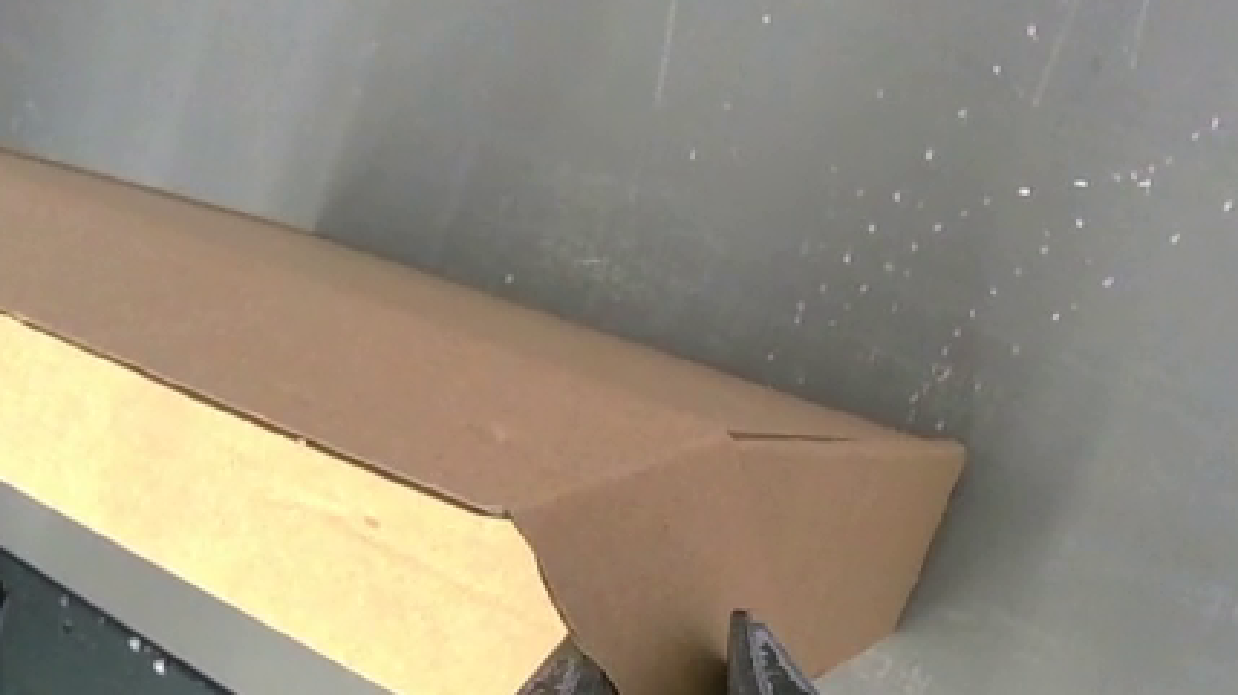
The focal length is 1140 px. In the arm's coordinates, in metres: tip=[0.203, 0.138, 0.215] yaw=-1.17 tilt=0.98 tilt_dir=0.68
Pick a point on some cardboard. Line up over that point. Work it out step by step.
Cardboard: pixel (431, 480)
Spot straight below the gripper: (941, 591)
Gap right in the picture ≈ -0.039 m
Gap up in the picture ≈ 0.022 m
Picture right, in the arm's axes = (cos(yaw), sin(yaw)) = (cos(-1.17), sin(-1.17)) = (0.390, -0.921)
Picture up, in the arm's axes = (-sin(yaw), cos(yaw)) = (0.921, 0.390)
Move = gap right × picture right + gap up × picture up = -0.039 × (0.390, -0.921) + 0.022 × (0.921, 0.390) = (0.005, 0.044) m
Goal = tip + move = (0.203, 0.138) + (0.005, 0.044) = (0.208, 0.182) m
Length of the move = √(0.005² + 0.044²) = 0.044 m
Lined up already (within 0.02 m)? 0.044 ≥ 0.02, so no
